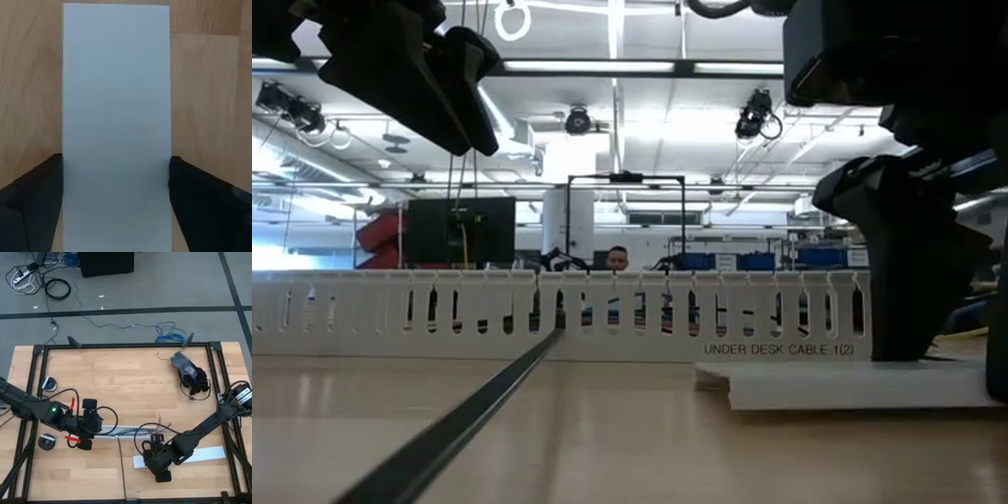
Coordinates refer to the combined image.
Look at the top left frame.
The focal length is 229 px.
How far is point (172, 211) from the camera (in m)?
0.110
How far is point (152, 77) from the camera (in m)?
0.107
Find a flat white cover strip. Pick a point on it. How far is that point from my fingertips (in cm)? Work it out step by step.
Where the fingertips would meet: pixel (115, 165), depth ≈ 10.9 cm
Flat white cover strip: pixel (115, 105), depth ≈ 10.6 cm
Ahead = object depth - fingertip depth = 10.6 - 10.9 = -0.3 cm
Right of the fingertips ≈ 0.0 cm
Down from the fingertips ≈ -2.8 cm
Total distance = √(ahead² + right² + down²) = √((-0.3)² + 0.0² + (-2.8)²) = 2.8 cm
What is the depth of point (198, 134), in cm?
11.6
